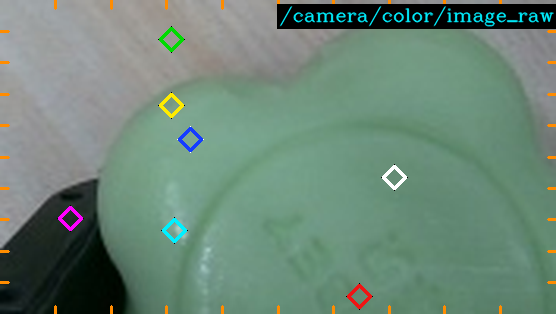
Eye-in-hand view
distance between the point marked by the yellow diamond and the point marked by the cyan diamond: 1.4 centimetres
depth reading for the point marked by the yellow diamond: 7.3 centimetres
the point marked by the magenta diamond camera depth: 8.1 centimetres
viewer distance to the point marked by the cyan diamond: 6.8 centimetres
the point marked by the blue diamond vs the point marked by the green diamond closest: the point marked by the blue diamond
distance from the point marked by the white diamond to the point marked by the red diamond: 1.2 centimetres
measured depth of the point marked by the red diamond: 6.6 centimetres
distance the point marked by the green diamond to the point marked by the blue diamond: 4.5 centimetres
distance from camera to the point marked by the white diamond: 6.7 centimetres
